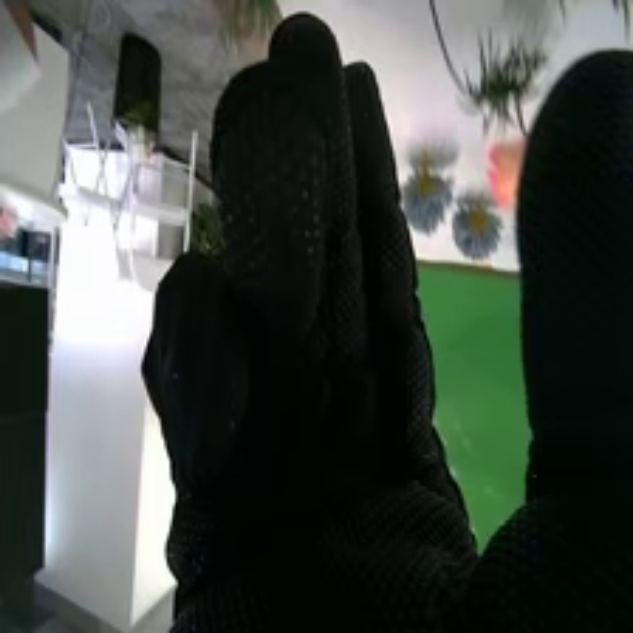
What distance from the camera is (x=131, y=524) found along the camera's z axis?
2.528 meters

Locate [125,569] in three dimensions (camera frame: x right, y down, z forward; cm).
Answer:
(-154.2, 114.4, 251.7)

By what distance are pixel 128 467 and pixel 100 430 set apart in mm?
312

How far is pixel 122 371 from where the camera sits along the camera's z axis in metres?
2.593

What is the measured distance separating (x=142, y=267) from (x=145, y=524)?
118.2 centimetres

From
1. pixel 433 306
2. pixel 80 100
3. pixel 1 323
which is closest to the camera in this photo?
pixel 1 323

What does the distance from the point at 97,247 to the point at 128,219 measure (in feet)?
1.376

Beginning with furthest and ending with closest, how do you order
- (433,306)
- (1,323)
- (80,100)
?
1. (80,100)
2. (433,306)
3. (1,323)

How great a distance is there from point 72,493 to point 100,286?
993mm

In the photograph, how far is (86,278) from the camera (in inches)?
105.32

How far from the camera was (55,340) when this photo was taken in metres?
2.714

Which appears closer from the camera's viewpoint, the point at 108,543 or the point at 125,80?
the point at 125,80

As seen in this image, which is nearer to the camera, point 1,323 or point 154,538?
point 1,323

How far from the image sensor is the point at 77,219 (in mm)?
2673

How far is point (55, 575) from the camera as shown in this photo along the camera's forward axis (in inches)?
103.42

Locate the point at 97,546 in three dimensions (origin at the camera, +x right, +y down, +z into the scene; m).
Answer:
(-1.803, 1.064, 2.567)

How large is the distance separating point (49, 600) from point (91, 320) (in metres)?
1.347

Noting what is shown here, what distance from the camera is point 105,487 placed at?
101.42 inches

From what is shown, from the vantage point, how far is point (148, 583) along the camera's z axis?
265.1 centimetres

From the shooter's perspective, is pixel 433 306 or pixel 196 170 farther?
pixel 196 170

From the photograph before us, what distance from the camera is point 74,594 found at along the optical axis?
2581mm

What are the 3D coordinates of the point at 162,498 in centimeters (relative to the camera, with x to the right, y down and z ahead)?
(-136.6, 90.4, 275.9)

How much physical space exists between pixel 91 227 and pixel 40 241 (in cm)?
127.1
